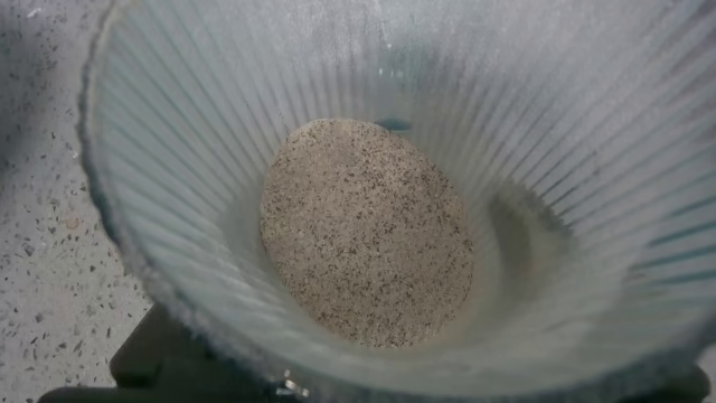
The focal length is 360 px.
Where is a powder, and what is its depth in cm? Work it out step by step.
Location: (369, 245)
Edge pixels: (283, 143), (446, 322)
Size in the image = sqrt((446 - 283)^2 + (322 - 143)^2) = 242 px
True size: about 9.5 cm
Distance = focal length * true size / size in the image = 360 * 9.5 / 242 = 14.1 cm
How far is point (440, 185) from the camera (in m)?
0.153
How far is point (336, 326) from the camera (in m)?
0.136
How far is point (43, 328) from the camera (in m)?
0.137
